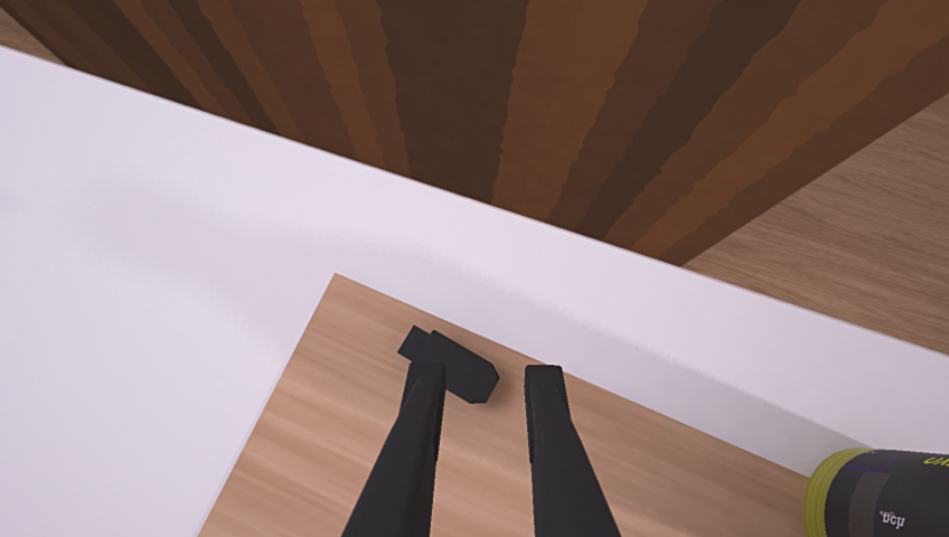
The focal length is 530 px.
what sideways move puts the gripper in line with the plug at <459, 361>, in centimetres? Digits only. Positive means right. -1.2
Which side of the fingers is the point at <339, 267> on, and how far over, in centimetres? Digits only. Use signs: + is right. -7.4
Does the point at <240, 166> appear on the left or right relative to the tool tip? left
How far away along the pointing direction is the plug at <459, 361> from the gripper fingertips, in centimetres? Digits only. 9.3
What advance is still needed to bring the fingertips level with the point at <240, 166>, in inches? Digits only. 6.7
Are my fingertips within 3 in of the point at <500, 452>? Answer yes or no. no
